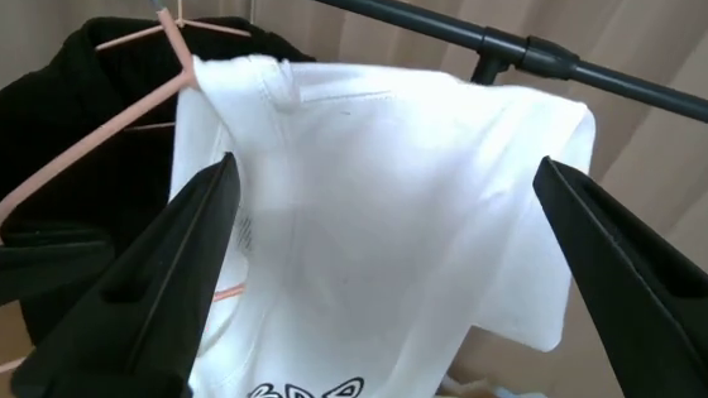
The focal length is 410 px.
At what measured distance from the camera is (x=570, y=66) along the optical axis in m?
0.364

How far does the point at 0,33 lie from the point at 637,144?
1.452 meters

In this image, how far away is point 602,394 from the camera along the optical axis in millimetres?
1288

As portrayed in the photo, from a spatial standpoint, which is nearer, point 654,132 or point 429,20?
point 429,20

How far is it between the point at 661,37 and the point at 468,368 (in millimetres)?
1168

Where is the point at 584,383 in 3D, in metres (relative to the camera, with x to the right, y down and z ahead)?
(0.727, 0.581, 1.284)

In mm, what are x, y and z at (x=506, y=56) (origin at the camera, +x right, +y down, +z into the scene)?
(139, -130, 370)

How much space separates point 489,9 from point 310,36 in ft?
1.111

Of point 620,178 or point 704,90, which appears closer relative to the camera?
point 704,90

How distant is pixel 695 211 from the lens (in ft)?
2.646

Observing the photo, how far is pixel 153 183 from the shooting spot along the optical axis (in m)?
0.507

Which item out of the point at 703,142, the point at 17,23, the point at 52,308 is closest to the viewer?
the point at 52,308

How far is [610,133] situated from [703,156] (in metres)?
0.165

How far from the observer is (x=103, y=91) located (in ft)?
1.529

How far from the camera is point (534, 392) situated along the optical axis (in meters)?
1.411

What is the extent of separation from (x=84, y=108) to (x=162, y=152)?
0.095 metres

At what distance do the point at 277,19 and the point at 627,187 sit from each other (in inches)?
30.64

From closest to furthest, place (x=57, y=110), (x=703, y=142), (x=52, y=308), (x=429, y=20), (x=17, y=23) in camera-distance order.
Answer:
(x=429, y=20)
(x=57, y=110)
(x=52, y=308)
(x=703, y=142)
(x=17, y=23)

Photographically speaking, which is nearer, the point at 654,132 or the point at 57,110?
the point at 57,110

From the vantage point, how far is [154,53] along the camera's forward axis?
0.502 meters

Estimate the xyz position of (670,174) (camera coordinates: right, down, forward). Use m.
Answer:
(0.608, -0.046, 0.774)

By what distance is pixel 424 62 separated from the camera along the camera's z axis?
30.77 inches

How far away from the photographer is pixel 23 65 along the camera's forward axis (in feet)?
3.433
